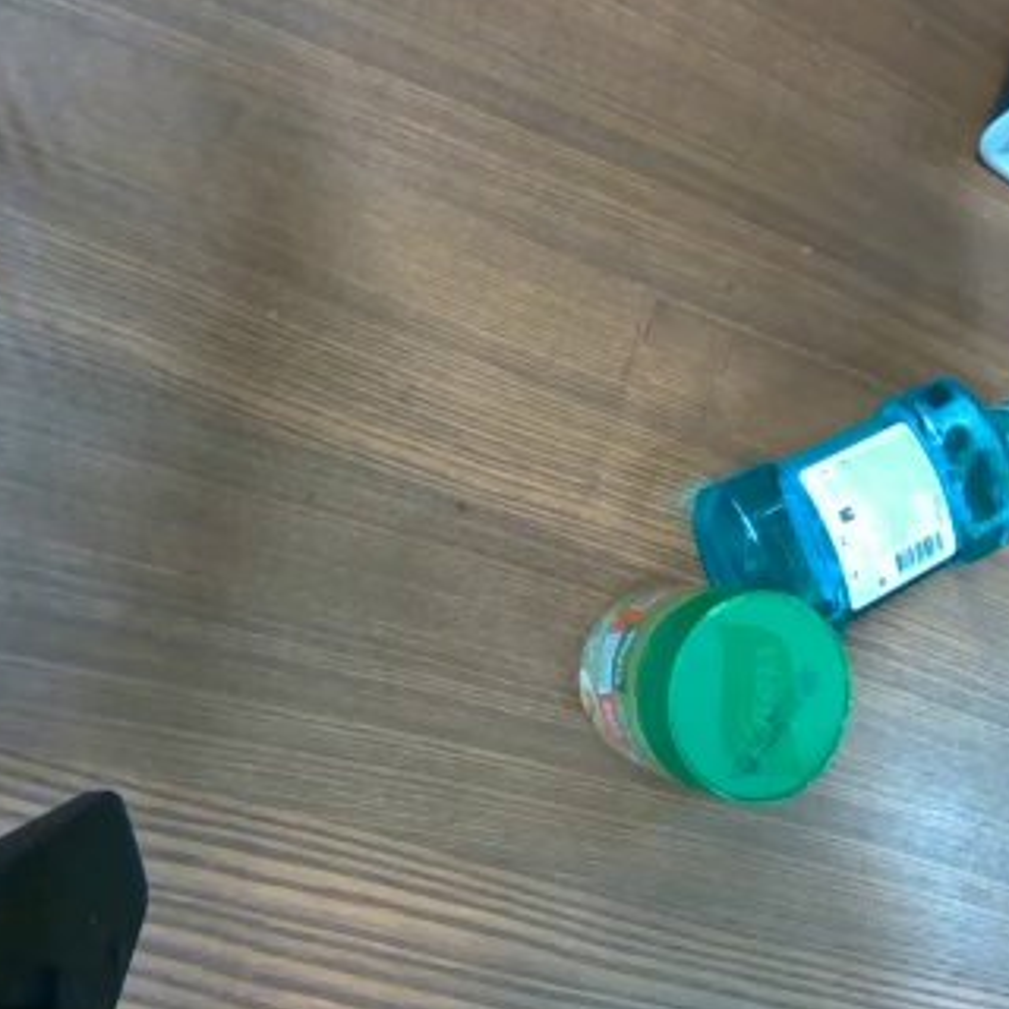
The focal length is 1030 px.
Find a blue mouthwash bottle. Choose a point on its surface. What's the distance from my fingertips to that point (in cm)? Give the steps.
Where the fingertips would meet: pixel (648, 846), depth ≈ 9.5 cm
Blue mouthwash bottle: pixel (834, 524), depth ≈ 38.9 cm
Ahead = object depth − fingertip depth = 38.9 − 9.5 = 29.4 cm
Right of the fingertips ≈ 6.7 cm
Down from the fingertips ≈ -1.8 cm
Distance = √(ahead² + right² + down²) = √(29.4² + 6.7² + (-1.8)²) = 30.2 cm
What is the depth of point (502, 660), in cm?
37.1
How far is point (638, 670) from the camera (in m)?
0.321
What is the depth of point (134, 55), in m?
0.340
